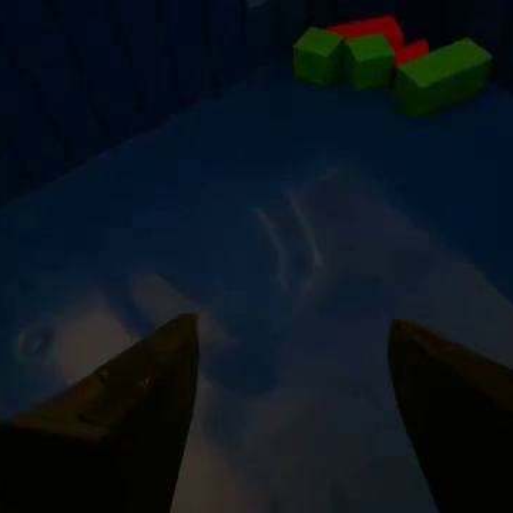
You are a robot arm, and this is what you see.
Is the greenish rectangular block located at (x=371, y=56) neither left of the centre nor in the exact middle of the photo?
yes

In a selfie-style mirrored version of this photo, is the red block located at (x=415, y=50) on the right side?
no

